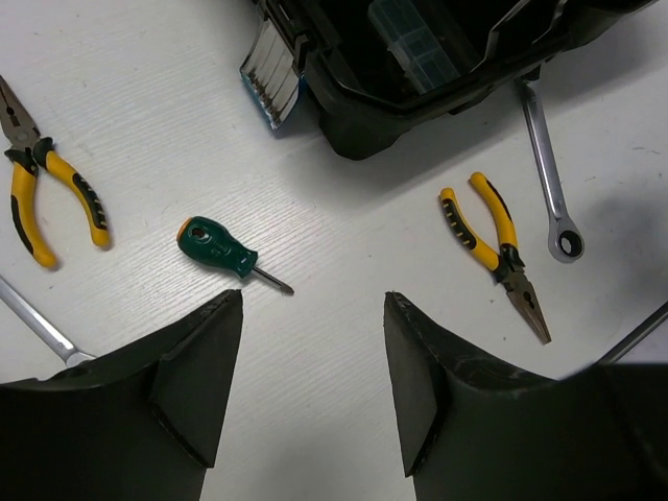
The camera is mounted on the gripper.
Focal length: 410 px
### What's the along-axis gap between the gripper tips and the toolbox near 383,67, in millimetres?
299 millimetres

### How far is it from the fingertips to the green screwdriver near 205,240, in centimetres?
17.5 centimetres

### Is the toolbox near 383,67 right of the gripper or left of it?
right

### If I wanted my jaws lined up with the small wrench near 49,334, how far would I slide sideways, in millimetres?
left: 195 millimetres

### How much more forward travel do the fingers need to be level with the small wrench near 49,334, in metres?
0.057 metres

